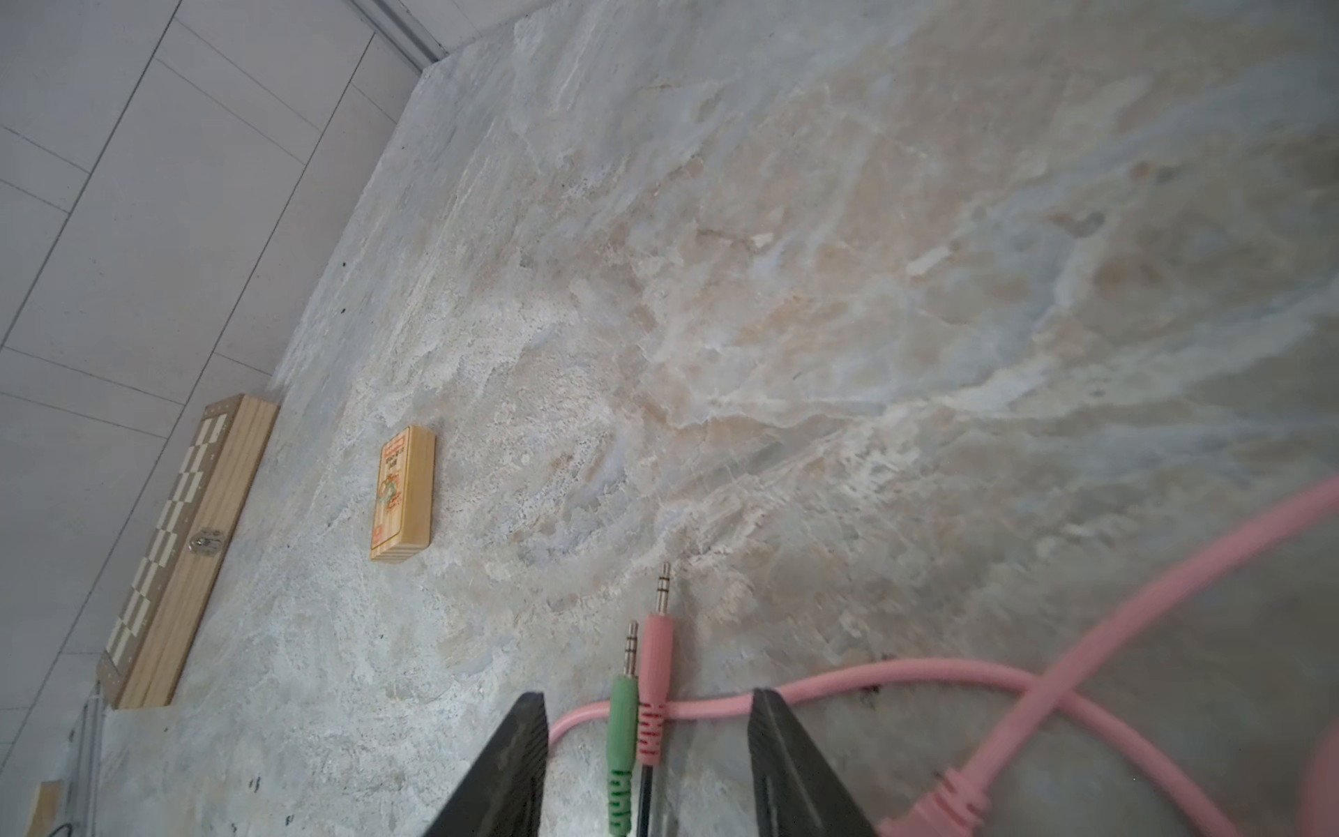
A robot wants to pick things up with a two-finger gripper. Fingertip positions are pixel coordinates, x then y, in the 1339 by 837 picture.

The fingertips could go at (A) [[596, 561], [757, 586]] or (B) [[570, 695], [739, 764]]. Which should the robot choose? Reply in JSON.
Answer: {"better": "B", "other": "misses"}

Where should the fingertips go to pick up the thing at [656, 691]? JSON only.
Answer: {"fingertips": [[576, 709], [737, 694]]}

